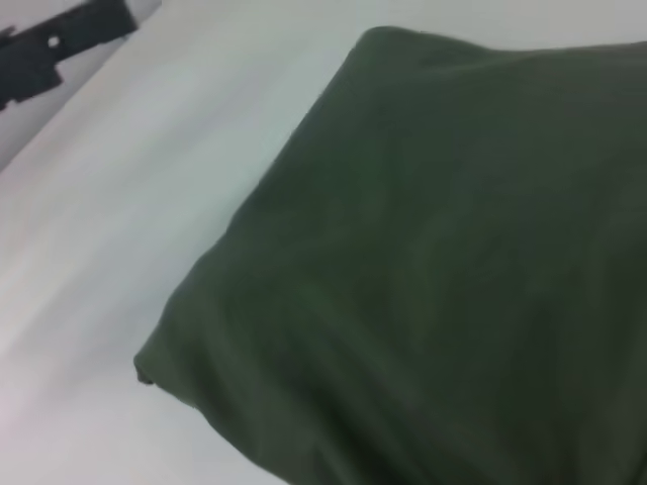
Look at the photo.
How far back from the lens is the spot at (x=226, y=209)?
0.391 m
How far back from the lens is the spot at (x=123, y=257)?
0.426 m
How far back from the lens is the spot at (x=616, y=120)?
0.247 m
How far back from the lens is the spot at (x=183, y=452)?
0.286 m
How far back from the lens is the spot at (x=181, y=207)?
0.425 m
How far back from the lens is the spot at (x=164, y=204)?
0.441 m
